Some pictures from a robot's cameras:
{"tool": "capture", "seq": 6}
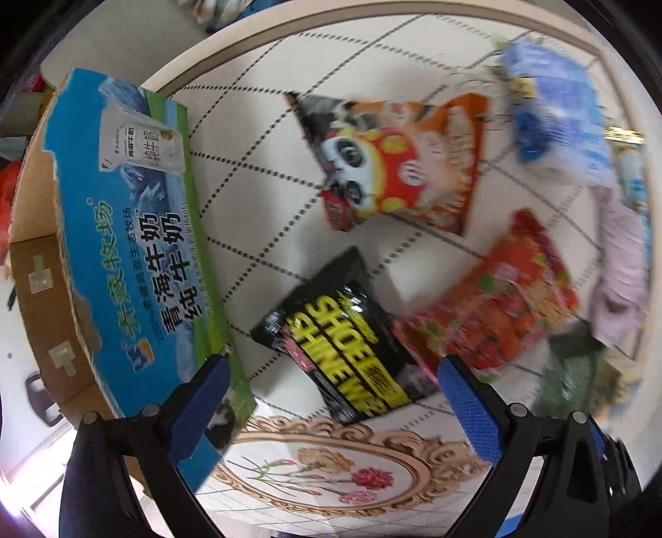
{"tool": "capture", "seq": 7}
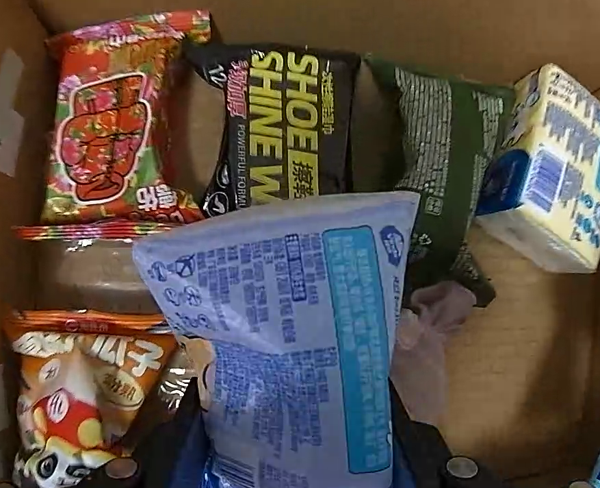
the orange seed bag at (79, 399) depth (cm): 13.2
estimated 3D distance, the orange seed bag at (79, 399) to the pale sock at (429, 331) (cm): 14.4
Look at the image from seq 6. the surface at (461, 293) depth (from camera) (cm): 13.9
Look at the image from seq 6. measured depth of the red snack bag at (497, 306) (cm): 12.6
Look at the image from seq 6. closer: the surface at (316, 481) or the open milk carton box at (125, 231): open milk carton box at (125, 231)
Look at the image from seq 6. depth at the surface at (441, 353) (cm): 13.6
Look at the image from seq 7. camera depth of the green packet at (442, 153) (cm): 16.6
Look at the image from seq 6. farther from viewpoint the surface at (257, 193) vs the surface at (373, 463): surface at (373, 463)
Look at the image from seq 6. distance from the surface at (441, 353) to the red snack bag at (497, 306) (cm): 4.4
